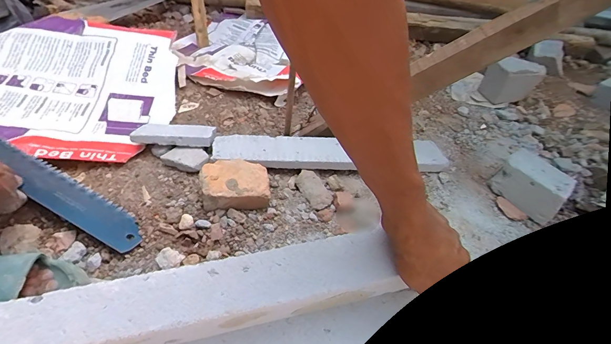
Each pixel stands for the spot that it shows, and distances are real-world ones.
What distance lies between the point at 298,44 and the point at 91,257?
450mm

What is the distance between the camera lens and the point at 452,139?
738 millimetres

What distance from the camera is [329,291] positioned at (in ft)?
1.038

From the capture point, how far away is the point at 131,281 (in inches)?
11.51

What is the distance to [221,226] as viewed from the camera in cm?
52.9

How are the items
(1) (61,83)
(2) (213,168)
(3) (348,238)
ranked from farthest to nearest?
(1) (61,83)
(2) (213,168)
(3) (348,238)

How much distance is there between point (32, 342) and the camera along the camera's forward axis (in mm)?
255

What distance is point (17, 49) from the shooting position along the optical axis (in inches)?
28.95

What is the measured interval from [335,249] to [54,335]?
0.243 m

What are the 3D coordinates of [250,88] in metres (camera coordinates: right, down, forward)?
(-0.125, -0.190, 0.761)

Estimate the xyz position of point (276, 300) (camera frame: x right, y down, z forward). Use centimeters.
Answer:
(-2.6, 11.5, 30.2)

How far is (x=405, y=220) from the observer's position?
0.929 feet

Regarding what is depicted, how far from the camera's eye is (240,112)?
752 millimetres

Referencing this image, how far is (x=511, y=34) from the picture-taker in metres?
0.495

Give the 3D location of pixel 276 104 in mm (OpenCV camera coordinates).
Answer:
(-67, -154, 768)

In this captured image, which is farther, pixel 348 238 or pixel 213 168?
pixel 213 168

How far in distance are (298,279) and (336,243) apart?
2.16 inches

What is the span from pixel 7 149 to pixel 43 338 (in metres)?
0.458

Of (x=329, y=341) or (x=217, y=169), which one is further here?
(x=217, y=169)

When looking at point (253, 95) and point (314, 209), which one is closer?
point (314, 209)

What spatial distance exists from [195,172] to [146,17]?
2.420ft

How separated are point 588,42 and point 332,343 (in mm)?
1058

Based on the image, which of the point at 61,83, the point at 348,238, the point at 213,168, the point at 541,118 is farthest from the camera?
the point at 541,118
